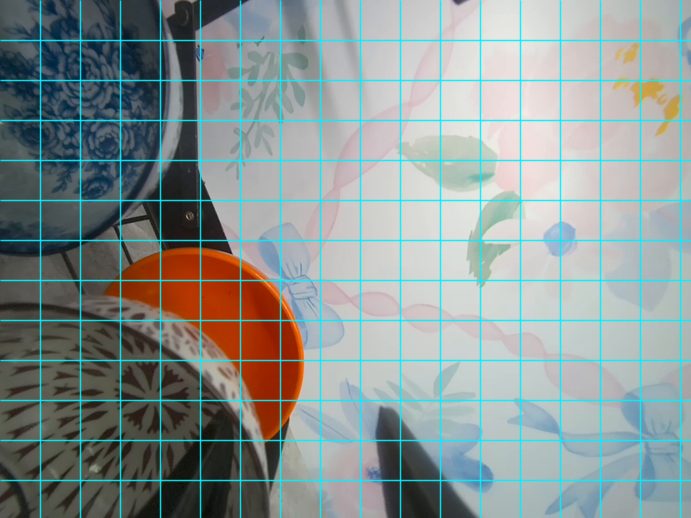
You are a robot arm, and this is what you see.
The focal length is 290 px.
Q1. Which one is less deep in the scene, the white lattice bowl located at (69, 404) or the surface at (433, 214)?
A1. I'd say the white lattice bowl located at (69, 404).

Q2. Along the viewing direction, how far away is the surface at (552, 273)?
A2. Its depth is about 31.4 centimetres.

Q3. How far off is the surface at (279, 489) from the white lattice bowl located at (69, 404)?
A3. Estimated: 26.1 centimetres.

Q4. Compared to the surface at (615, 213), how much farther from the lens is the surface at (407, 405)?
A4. Around 5.6 centimetres, I think.

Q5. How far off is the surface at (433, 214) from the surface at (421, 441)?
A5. They're about 24.3 centimetres apart.

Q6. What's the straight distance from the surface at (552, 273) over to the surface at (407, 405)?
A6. 20.1 centimetres or so.

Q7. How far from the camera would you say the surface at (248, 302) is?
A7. The surface at (248, 302) sits about 15.0 centimetres away.

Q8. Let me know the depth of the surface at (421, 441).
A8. Looks like 8.2 centimetres.

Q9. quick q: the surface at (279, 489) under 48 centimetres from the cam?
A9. Yes.

